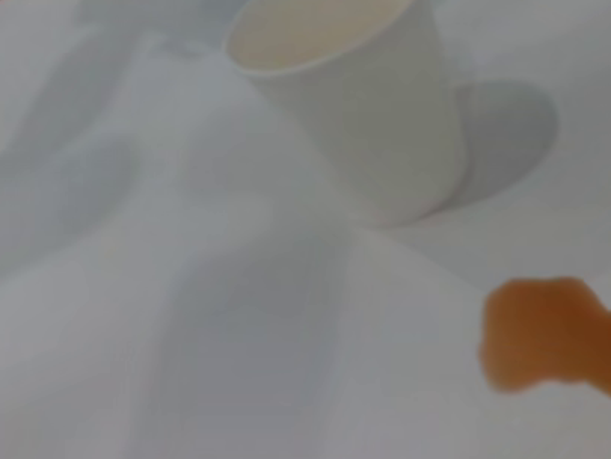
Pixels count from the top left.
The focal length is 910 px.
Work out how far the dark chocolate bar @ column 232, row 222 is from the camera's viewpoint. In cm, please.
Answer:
I don't see any dark chocolate bar in this image.
In terms of distance to the camera, which is greater: the cup @ column 355, row 71 or point column 213, row 43?
Answer:
point column 213, row 43
